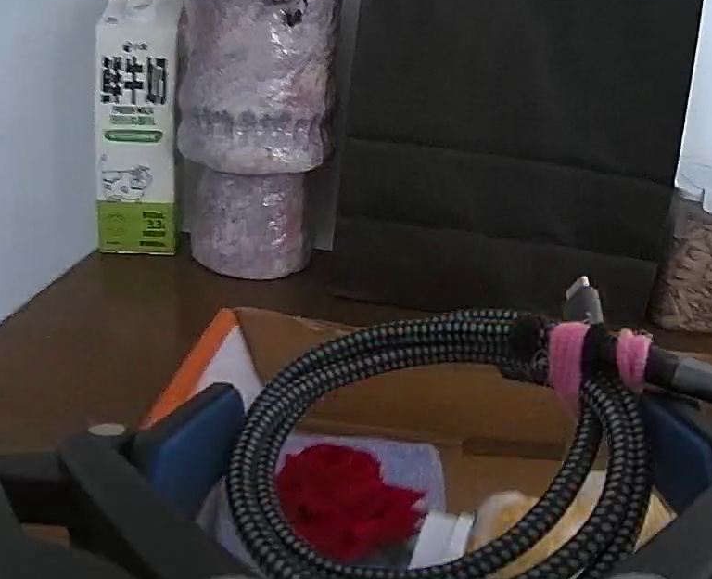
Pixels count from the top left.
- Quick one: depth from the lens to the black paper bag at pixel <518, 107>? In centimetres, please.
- 49.1 centimetres
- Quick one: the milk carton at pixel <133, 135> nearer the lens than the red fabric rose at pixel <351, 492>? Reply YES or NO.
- NO
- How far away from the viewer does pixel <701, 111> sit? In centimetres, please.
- 56.4 centimetres
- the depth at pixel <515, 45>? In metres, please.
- 0.476 metres
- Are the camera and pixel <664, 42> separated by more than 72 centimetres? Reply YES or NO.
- NO
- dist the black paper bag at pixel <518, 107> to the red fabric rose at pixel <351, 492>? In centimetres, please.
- 34.6 centimetres
